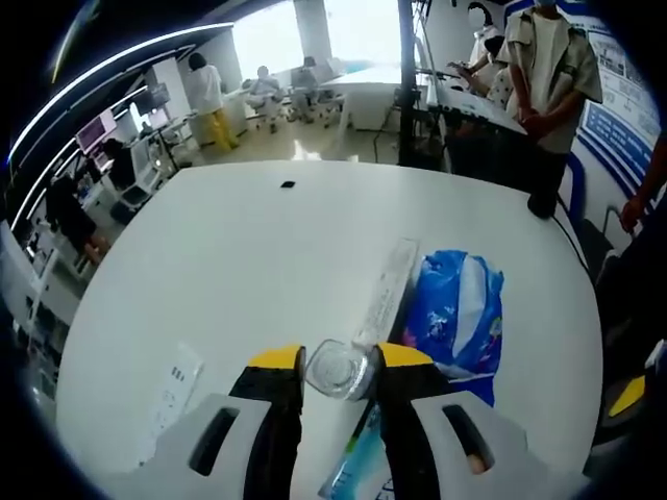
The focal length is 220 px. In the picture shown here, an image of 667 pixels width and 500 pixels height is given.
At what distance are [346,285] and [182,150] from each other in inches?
182.71

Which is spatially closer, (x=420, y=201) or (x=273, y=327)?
(x=273, y=327)

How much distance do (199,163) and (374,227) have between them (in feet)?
11.159

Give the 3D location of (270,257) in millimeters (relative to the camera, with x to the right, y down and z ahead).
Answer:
(-106, 15, 315)

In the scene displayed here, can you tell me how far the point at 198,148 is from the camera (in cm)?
311.5

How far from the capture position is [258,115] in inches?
117.49

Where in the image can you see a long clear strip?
(387, 291)

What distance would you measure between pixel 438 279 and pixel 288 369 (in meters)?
0.161

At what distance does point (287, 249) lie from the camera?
0.323m

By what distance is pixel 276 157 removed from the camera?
87.12 inches

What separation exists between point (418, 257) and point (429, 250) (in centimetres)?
2.3

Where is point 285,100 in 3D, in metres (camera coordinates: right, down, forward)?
(-0.951, -2.477, 3.004)

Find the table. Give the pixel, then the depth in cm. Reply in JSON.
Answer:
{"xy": [250, 271], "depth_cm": 30.4}

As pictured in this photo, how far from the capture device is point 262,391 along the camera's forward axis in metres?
0.063

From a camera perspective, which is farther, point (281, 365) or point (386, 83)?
point (386, 83)

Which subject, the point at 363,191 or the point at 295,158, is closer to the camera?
the point at 363,191

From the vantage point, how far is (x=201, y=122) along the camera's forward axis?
2.557 metres

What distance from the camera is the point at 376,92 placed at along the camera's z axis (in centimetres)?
139.0

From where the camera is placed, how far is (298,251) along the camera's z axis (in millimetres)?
318

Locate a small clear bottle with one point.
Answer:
[338, 369]
